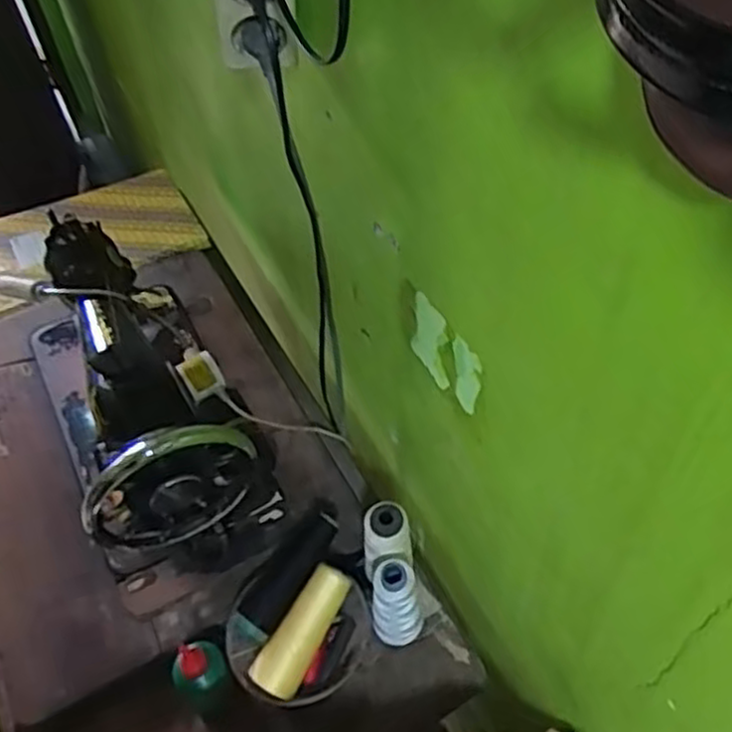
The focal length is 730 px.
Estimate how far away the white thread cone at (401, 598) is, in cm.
66.5
